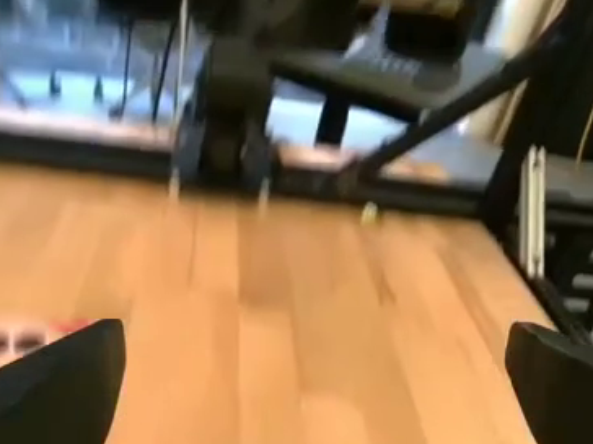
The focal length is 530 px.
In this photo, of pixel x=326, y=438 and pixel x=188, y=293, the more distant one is pixel x=188, y=293.
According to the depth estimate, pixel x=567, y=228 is 709 mm from the camera.
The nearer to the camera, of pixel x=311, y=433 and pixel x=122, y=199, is pixel x=311, y=433.
